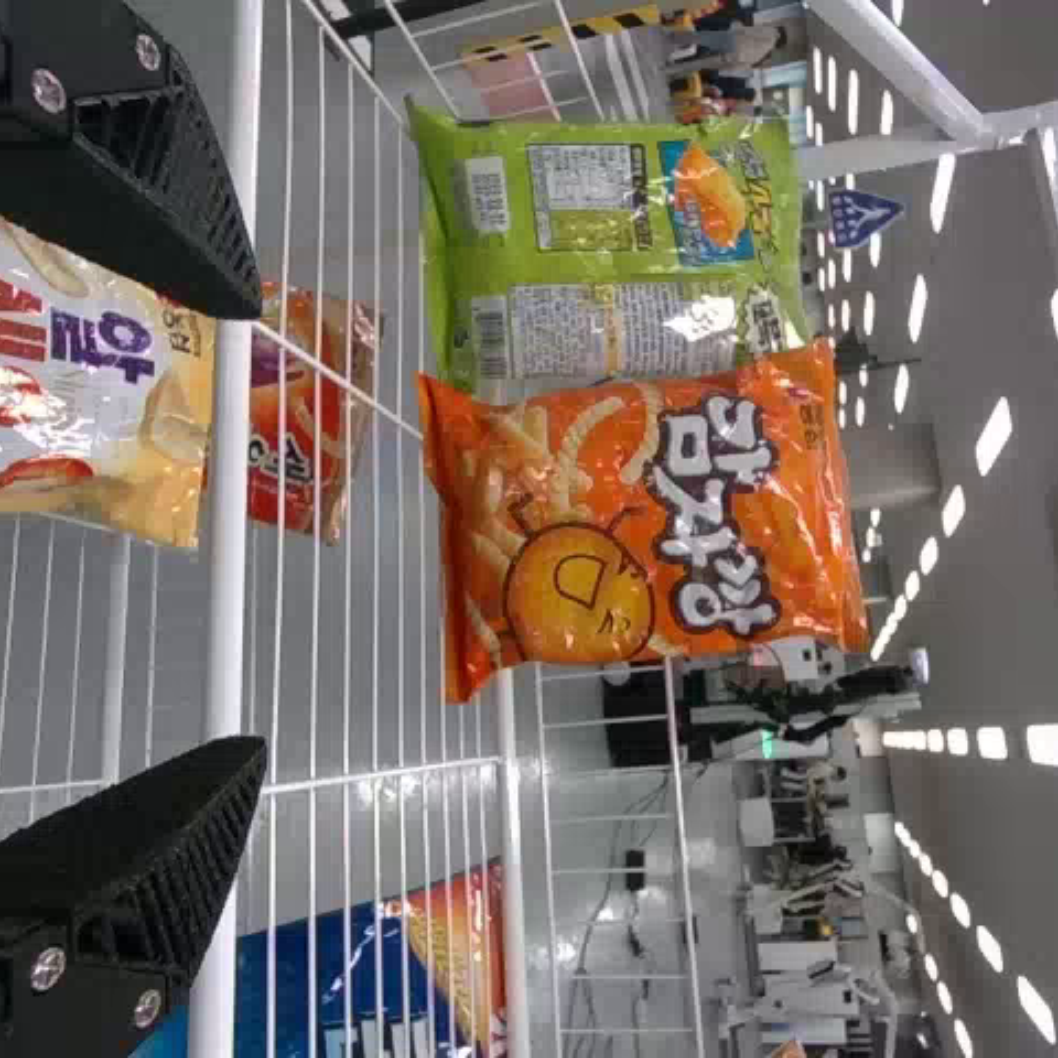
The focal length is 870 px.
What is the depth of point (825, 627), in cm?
46.7
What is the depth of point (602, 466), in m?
0.439
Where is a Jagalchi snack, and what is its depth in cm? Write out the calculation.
Position in the image: (631, 519)
Edges: (442, 538), (848, 499)
Apparent size = √((848 - 442)² + (538 - 499)²) = 408 px
Actual size ≈ 21.6 cm
Depth = focal length · actual size / apparent size = 870 · 21.6 / 408 = 46.1 cm
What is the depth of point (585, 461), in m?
0.437
